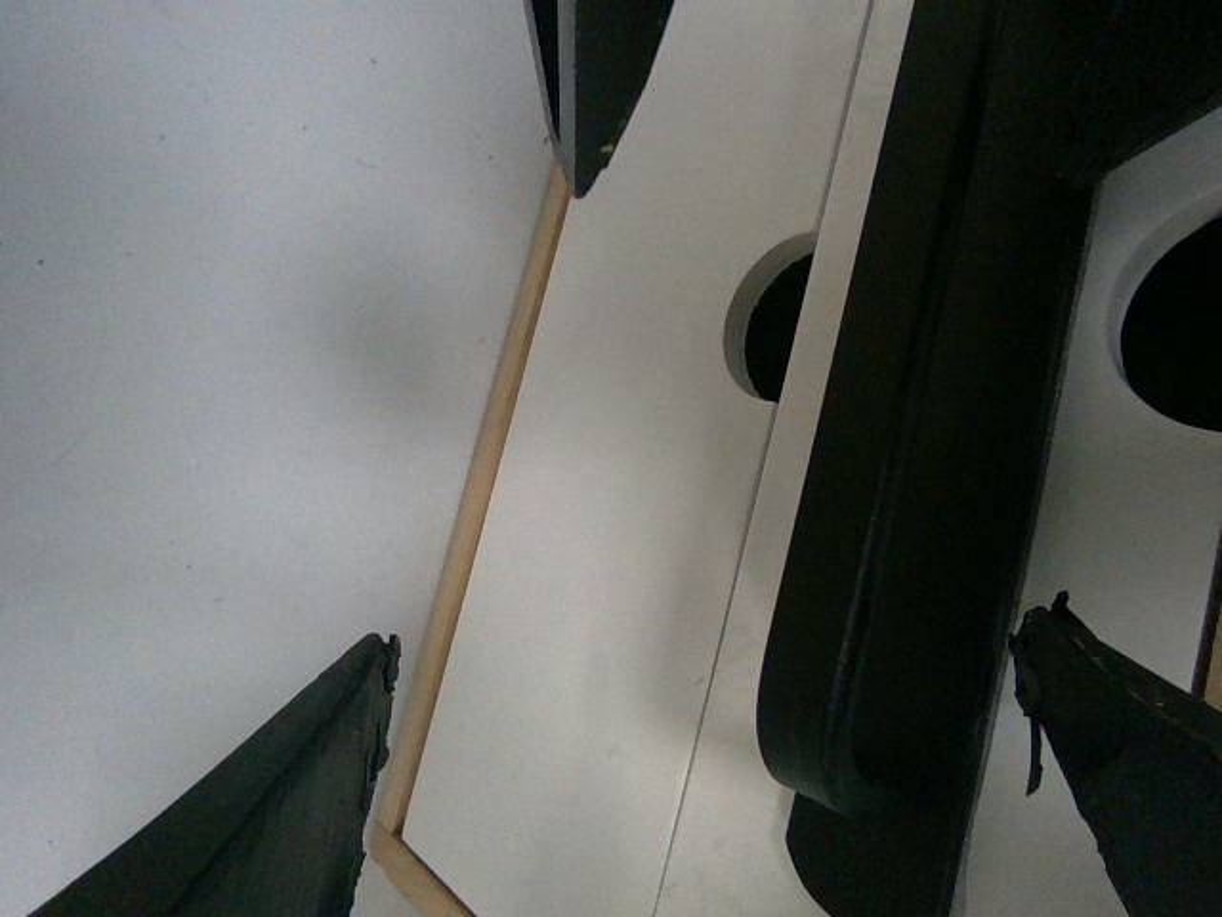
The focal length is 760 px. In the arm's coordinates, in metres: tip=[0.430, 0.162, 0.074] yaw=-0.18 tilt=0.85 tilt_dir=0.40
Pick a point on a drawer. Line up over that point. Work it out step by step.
Drawer: at (1146, 480)
Going straight down, the gripper lands at: (259, 502)
Error right in the image: about 0.056 m
Error up in the image: about 0.020 m
Image right, in the arm's axes = (cos(yaw), sin(yaw)) = (cos(-0.18), sin(-0.18)) = (0.984, -0.179)
Image up, in the arm's axes = (-sin(yaw), cos(yaw)) = (0.179, 0.984)
Move = error right * image right + error up * image up = 0.056 * (0.984, -0.179) + 0.020 * (0.179, 0.984) = (0.059, 0.010) m
Target = tip + move = (0.430, 0.162) + (0.059, 0.010) = (0.489, 0.172) m
Length of the move = sqrt(0.059^2 + 0.010^2) = 0.060 m
Already lined up (within 0.02 m)? 0.060 >= 0.02, so no
